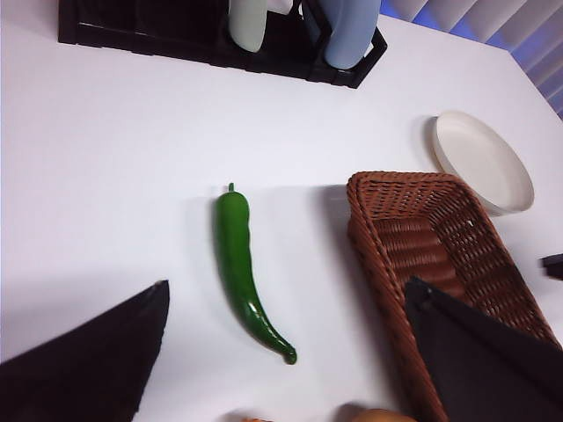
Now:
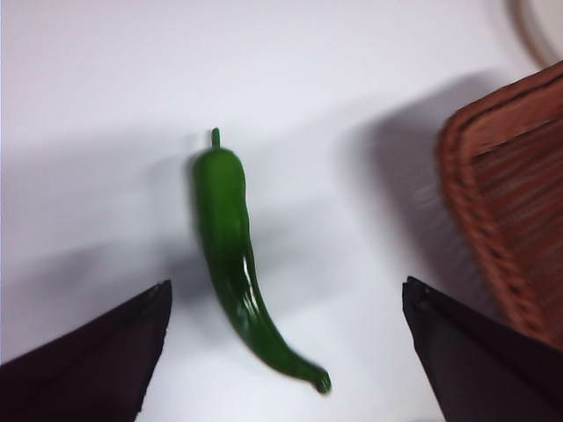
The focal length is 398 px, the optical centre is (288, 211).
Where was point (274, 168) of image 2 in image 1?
[266, 214]
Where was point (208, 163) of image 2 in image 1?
[228, 198]
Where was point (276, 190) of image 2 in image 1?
[266, 228]
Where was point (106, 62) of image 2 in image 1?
[164, 136]
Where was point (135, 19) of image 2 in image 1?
[183, 115]
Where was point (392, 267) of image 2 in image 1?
[344, 290]
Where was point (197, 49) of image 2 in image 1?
[221, 137]
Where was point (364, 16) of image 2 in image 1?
[328, 134]
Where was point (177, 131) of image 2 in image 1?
[204, 182]
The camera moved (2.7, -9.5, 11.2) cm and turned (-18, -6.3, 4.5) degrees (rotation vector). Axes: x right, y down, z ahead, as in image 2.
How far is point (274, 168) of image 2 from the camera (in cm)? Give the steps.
Match in image 1: (266, 214)
Lens distortion: small
With the camera's turn undone = (266, 214) rotated by (18, 6.3, -4.5) degrees = (305, 85)
Parallax in y = 85 − 168 = -83 px
Pixels from centre = 85 − 211 = -126 px
Depth = (focal length × move down − pixels from centre × move ahead) ÷ parallax = (398 × (-9.5) − (-126) × 11.2) ÷ (-83) = (-3781 − (-1411.2)) ÷ (-83) = -2369.8 ÷ (-83) = 28.6 cm
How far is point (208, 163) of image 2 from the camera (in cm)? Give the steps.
Match in image 1: (228, 198)
Lens distortion: small
With the camera's turn undone = (228, 198) rotated by (18, 6.3, -4.5) degrees = (264, 71)
Parallax in y = 71 − 163 = -92 px
Pixels from centre = 71 − 211 = -140 px
Depth = (focal length × move down − pixels from centre × move ahead) ÷ parallax = (398 × (-9.5) − (-140) × 11.2) ÷ (-92) = (-3781 − (-1568)) ÷ (-92) = -2213 ÷ (-92) = 24.1 cm
